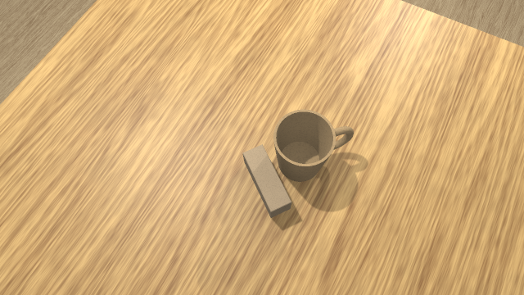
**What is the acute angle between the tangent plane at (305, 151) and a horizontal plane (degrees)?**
about 0 deg

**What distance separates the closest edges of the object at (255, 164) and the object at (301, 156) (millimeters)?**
about 9 millimeters

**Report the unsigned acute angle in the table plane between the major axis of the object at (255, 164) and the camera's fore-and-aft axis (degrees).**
about 22 deg

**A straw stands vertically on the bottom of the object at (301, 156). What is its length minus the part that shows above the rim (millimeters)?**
about 80 millimeters

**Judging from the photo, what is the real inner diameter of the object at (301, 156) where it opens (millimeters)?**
about 69 millimeters

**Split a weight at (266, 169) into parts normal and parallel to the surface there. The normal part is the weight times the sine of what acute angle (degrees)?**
about 90 deg

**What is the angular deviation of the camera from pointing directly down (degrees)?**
about 22 deg

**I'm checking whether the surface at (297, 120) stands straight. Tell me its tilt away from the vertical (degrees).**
about 4 deg

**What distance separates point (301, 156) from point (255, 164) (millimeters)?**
about 76 millimeters

